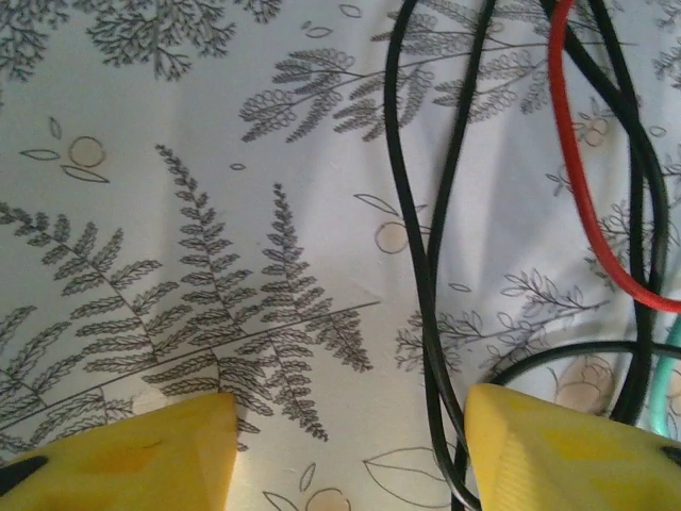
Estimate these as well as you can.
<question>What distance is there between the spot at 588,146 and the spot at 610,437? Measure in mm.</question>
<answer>78 millimeters</answer>
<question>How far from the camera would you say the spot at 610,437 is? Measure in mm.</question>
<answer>68 millimeters</answer>
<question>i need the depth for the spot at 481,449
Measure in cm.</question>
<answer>8.5 centimeters</answer>
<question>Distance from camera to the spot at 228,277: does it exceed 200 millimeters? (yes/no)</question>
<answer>no</answer>
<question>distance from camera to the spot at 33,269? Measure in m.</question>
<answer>0.090 meters</answer>
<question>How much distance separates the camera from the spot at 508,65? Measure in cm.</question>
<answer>10.9 centimeters</answer>
